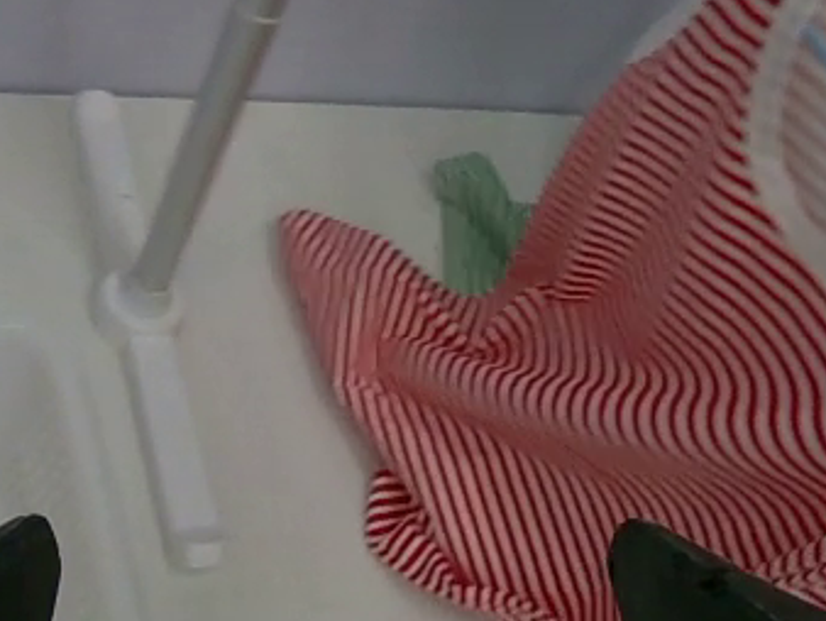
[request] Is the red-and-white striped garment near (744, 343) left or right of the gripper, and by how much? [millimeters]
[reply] Right 175mm
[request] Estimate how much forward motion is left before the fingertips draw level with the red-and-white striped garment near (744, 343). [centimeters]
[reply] Around 22.2cm
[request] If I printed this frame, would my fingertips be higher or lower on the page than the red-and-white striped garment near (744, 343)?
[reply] Lower
